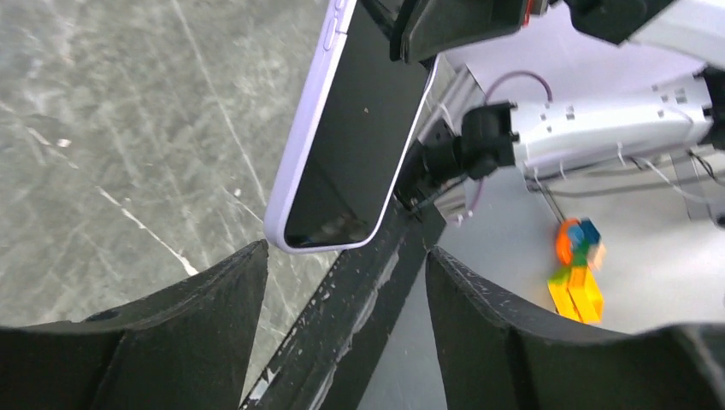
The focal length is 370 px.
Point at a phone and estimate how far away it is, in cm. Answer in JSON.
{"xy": [363, 91], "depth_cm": 15.3}
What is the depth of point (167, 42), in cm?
35.6
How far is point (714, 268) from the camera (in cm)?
100.1
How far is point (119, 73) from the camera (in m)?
0.32
